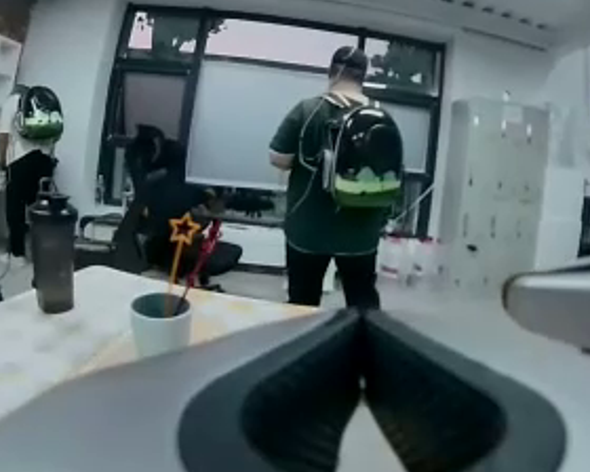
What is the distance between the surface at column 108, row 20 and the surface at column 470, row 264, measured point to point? The vector from the surface at column 108, row 20 to the surface at column 470, row 264 has a length of 4.25 m.
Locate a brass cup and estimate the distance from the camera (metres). I don't see the brass cup anywhere in the frame.
